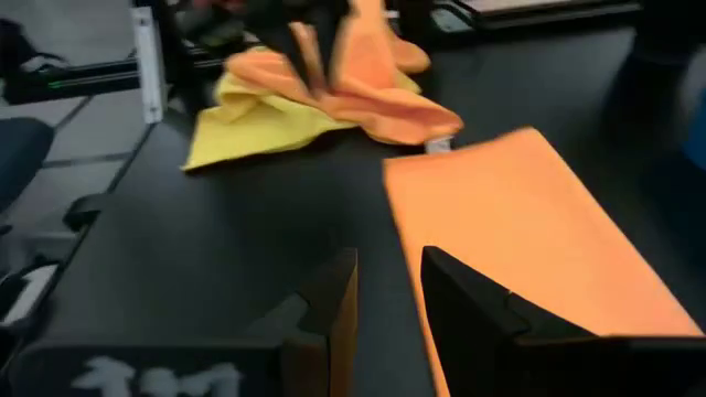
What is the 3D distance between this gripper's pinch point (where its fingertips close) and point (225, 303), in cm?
19.0

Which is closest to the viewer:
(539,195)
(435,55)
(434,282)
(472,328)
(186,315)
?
(472,328)

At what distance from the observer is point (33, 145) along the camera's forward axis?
1.189m

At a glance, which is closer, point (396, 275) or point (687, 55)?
point (396, 275)

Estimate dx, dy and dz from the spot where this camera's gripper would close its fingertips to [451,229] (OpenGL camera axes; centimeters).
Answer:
(6.5, -0.5, -17.1)

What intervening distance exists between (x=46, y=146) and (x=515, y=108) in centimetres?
152.8

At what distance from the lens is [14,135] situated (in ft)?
3.936

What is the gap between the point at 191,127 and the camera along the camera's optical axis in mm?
436

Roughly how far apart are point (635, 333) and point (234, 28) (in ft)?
1.143

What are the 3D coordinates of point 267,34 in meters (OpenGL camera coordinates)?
(-0.065, 0.122, -0.262)

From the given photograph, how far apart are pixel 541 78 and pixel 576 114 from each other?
80 millimetres

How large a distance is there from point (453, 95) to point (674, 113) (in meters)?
0.216

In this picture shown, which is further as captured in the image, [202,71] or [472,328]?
[202,71]

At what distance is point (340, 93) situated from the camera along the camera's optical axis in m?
0.388

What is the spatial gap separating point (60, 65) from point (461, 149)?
62.7 cm

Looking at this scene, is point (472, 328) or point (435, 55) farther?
point (435, 55)

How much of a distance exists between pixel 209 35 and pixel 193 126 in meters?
0.176

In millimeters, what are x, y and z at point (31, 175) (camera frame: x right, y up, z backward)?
(-1083, 82, -1180)

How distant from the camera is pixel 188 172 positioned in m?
0.373

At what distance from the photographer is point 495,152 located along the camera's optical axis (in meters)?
0.337

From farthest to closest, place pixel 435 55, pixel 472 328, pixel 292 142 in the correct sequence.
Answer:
1. pixel 435 55
2. pixel 292 142
3. pixel 472 328

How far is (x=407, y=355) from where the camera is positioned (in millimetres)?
217

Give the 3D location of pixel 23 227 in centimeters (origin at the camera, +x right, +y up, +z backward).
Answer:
(-139.0, -11.4, -148.1)

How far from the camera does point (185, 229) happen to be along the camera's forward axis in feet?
1.029

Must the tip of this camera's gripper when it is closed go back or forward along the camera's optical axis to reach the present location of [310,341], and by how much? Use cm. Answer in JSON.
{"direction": "back", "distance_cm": 5.8}

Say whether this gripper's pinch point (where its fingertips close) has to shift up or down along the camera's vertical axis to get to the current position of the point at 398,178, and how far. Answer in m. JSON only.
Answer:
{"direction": "up", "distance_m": 0.039}

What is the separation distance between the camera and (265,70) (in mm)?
408
